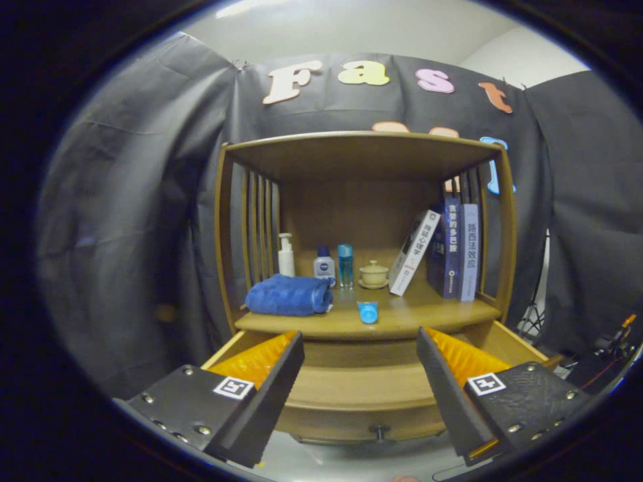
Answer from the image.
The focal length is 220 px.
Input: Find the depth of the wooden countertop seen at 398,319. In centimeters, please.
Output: 37.5 centimeters
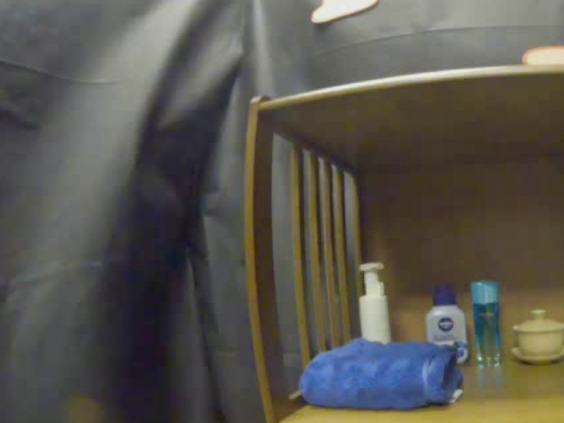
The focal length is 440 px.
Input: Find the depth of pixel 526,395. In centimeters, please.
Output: 38.7 centimeters
